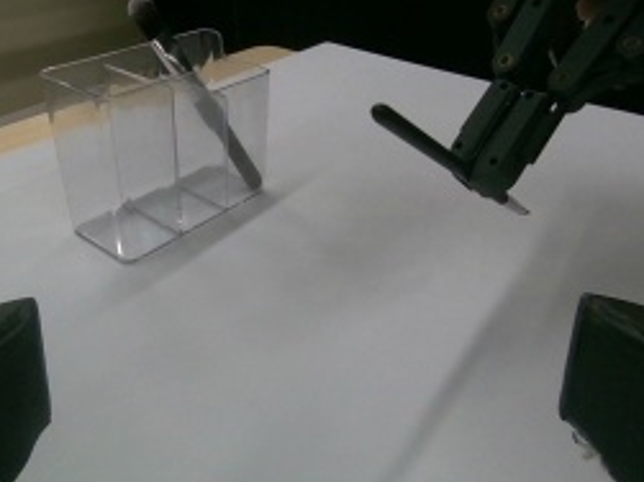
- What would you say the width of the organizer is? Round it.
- 13 centimetres
